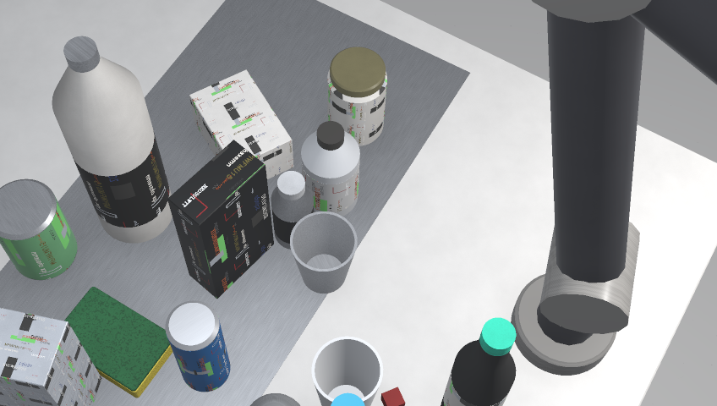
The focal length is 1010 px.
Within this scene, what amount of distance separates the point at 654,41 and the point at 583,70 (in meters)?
1.78

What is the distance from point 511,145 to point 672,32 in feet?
2.08

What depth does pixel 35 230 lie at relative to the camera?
41.84 inches

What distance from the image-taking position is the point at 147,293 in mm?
1150

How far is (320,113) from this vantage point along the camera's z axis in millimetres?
1273

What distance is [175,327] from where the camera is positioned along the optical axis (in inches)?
38.88

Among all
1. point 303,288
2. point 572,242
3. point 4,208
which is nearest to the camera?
point 572,242

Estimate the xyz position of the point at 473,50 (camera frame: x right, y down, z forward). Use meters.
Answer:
(0.150, -0.200, 1.328)

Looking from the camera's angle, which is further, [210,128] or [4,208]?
[210,128]

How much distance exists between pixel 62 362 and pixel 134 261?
0.736ft

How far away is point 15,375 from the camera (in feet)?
3.04

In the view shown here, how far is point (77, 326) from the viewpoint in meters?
1.10

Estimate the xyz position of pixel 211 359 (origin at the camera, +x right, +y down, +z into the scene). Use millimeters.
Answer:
(-148, 158, 1019)

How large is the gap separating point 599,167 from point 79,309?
0.60 meters

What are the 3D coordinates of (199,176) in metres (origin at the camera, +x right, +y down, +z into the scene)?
(-0.160, -0.027, 1.015)

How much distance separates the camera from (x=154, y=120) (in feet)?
4.14

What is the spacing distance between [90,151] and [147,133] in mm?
62

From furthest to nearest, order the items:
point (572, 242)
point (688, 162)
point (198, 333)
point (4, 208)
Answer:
point (688, 162), point (4, 208), point (198, 333), point (572, 242)

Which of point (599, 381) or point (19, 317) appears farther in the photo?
point (599, 381)

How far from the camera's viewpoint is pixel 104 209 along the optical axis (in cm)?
111.5

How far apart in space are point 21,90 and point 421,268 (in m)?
0.56

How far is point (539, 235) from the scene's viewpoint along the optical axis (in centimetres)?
119.8

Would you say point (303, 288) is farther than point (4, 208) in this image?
Yes
